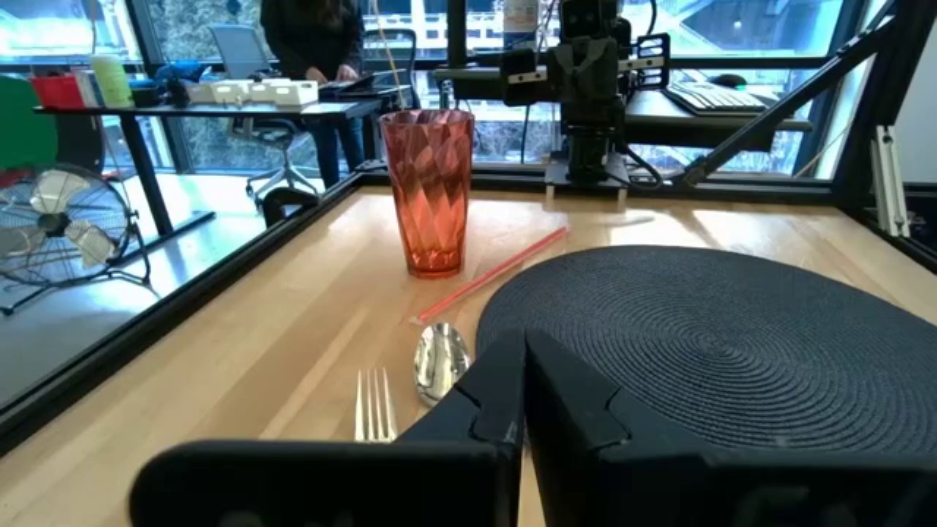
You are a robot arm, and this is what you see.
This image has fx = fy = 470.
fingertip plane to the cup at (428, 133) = 36.3 centimeters
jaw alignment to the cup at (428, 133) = left: 5.3 centimeters and up: 2.2 centimeters
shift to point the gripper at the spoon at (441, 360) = left: 3.5 centimeters and down: 13.2 centimeters
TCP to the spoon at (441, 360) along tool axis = 21.5 centimeters
